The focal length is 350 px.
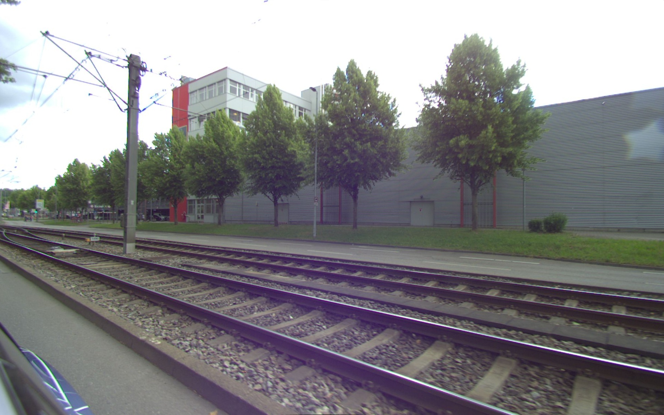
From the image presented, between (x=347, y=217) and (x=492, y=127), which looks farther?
(x=347, y=217)

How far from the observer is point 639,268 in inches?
472

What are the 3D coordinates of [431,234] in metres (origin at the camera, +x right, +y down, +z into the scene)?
(6.68, 1.79, 22.04)

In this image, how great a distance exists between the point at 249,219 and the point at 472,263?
34806 mm

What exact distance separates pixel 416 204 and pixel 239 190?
2024 centimetres

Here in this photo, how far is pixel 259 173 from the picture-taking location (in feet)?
102

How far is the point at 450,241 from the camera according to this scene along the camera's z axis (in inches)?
779

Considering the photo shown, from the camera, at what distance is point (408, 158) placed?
27197 mm

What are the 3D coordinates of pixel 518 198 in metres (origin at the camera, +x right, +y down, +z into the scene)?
(14.73, -0.59, 26.49)

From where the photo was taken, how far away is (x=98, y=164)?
2188 inches

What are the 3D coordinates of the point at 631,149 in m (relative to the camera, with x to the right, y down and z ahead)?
(19.93, -3.58, 22.57)

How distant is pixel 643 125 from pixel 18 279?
3179 cm

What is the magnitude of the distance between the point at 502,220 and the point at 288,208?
23459 millimetres

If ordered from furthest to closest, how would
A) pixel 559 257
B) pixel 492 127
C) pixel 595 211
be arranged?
pixel 595 211 → pixel 492 127 → pixel 559 257

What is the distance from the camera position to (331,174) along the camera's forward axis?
26.2 m

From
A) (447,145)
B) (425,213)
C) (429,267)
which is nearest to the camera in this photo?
(429,267)

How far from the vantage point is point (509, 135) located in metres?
19.7

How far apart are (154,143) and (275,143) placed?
64.6 feet

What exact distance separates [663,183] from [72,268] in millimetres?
30659

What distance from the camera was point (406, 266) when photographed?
10807 mm

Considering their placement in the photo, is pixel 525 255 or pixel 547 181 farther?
pixel 547 181

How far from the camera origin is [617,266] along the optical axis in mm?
12576

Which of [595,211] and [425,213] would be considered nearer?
[595,211]
